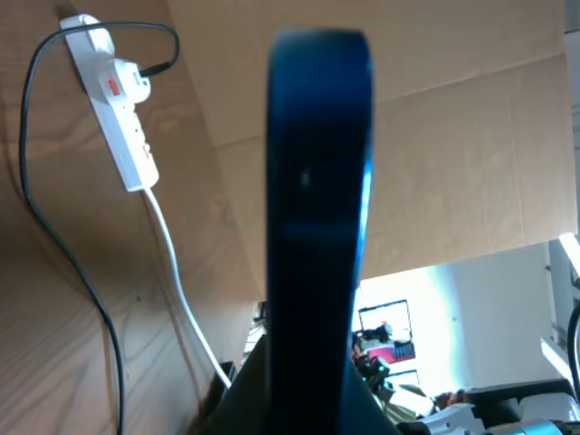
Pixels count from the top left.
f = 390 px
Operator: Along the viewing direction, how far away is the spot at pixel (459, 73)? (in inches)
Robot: It's roughly 31.9 inches from the lens.
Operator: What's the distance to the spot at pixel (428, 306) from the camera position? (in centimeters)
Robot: Looks like 341.2 centimeters.
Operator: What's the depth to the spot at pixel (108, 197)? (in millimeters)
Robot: I'd estimate 458 millimeters.
